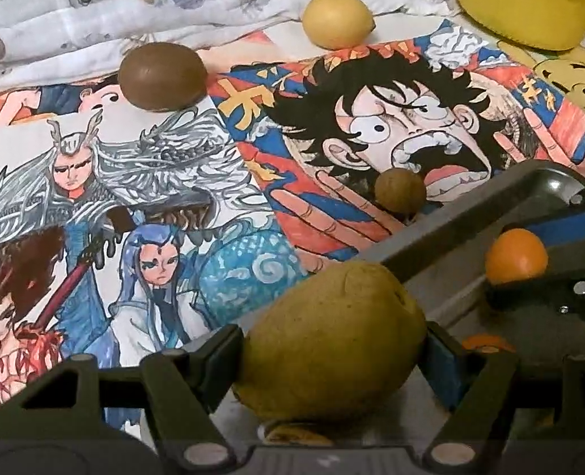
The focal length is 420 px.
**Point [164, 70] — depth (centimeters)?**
26.6 centimeters.

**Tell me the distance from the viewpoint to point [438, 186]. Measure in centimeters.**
25.3 centimeters.

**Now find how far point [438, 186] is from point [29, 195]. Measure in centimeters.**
26.5 centimeters.

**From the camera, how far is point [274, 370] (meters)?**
0.130 meters.

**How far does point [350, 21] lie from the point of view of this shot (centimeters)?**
32.9 centimeters.

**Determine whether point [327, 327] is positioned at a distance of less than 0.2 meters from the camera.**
Yes.

